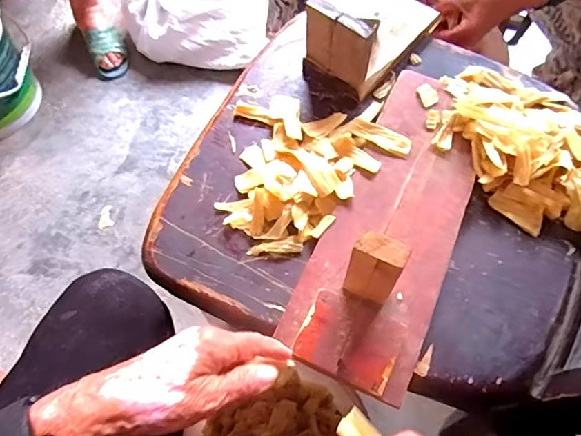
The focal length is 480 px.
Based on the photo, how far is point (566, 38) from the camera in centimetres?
75.8

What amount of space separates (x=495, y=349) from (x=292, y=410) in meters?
0.322

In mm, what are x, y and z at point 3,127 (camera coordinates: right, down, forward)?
(-610, -192, 1022)

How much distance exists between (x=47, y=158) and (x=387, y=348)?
903 millimetres

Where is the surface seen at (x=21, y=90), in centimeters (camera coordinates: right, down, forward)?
(-57.0, -27.1, 101.8)

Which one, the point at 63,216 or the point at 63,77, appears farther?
the point at 63,77

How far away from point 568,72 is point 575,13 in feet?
0.284

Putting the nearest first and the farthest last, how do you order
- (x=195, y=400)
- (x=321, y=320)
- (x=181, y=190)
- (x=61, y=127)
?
1. (x=195, y=400)
2. (x=321, y=320)
3. (x=181, y=190)
4. (x=61, y=127)

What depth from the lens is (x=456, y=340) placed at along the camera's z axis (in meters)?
0.422

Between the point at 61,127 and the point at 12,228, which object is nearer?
the point at 12,228

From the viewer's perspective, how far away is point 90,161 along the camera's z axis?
40.28 inches

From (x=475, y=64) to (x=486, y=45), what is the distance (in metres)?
0.306

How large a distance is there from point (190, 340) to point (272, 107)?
11.88 inches

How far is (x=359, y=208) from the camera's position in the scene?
47.0 cm

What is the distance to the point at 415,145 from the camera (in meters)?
0.503

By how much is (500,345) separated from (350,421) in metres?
0.183

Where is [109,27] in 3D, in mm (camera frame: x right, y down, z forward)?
(-429, -452, 1137)

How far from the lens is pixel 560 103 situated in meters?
0.535

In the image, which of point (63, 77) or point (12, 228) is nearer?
point (12, 228)

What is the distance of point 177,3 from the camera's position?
1068 mm

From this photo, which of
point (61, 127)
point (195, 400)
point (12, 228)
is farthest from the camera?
point (61, 127)

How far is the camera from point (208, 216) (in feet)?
1.591

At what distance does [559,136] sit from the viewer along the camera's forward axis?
0.478 metres
